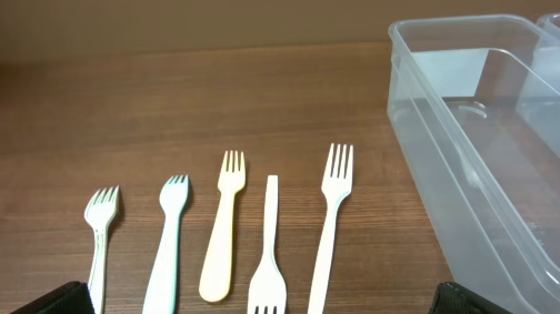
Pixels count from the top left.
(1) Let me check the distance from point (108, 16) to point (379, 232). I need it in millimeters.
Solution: 540 mm
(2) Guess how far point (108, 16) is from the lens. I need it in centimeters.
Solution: 57.7 cm
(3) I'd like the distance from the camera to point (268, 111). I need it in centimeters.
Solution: 45.0 cm
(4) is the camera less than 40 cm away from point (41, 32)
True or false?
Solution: False
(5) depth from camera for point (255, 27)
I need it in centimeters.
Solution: 59.1 cm
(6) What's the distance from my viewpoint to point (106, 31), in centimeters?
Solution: 59.5 cm
